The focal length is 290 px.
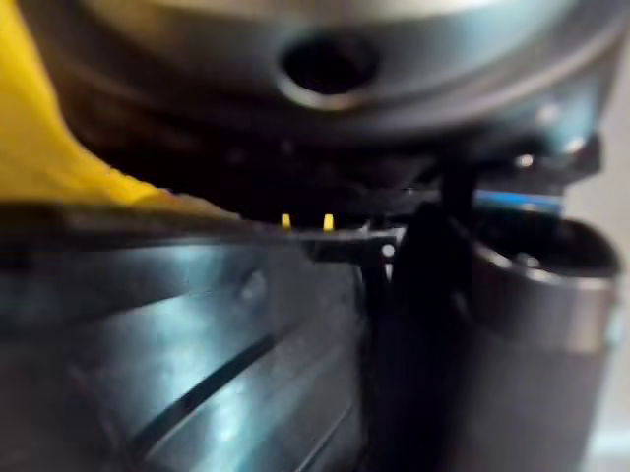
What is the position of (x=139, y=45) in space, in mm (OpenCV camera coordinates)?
(-24, -26, 38)

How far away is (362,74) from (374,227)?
0.148 ft

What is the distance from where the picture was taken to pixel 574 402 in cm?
4.2

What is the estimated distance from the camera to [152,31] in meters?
0.037

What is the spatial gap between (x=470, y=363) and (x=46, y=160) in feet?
0.660

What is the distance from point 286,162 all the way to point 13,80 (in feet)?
0.525

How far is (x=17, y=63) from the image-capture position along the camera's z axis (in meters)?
0.121

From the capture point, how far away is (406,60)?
3.9 cm

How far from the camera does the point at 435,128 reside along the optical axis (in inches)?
1.74

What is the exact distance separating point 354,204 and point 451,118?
2.8cm

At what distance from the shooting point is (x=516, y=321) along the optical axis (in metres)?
0.041

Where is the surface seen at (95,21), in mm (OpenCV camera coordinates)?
(-30, -30, 37)

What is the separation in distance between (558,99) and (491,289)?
0.094 ft

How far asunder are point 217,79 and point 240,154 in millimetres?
12

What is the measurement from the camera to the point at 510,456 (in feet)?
0.155

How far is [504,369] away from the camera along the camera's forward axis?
4.4 cm

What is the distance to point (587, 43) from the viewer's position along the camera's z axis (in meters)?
0.037

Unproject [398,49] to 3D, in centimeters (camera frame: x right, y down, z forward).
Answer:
(0.9, -2.6, 3.8)
